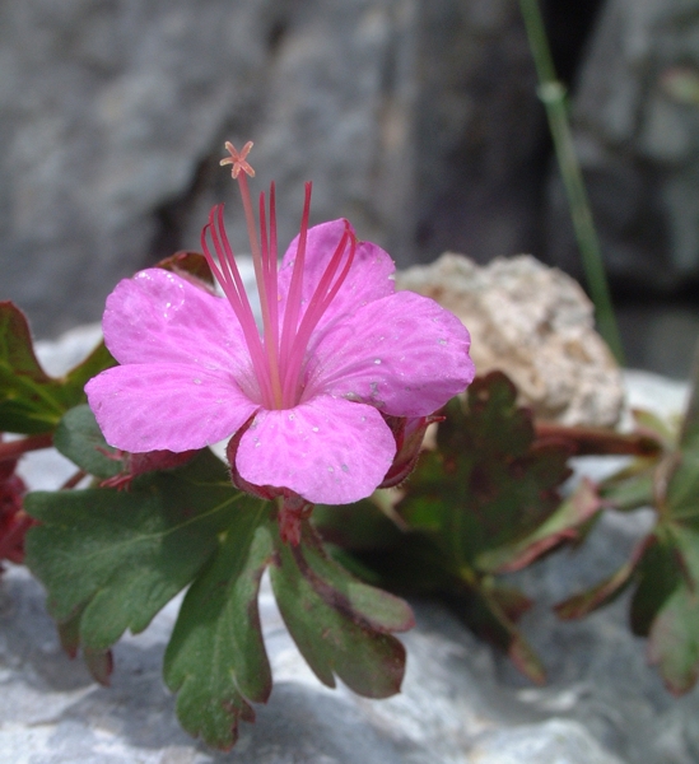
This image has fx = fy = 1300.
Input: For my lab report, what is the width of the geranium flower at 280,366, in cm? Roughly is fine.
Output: 2 cm
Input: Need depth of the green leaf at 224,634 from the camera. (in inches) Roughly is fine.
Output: 3 in
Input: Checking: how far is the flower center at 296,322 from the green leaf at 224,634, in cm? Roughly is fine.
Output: 2 cm
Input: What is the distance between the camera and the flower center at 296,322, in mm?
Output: 86 mm
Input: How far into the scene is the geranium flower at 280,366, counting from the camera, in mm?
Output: 85 mm
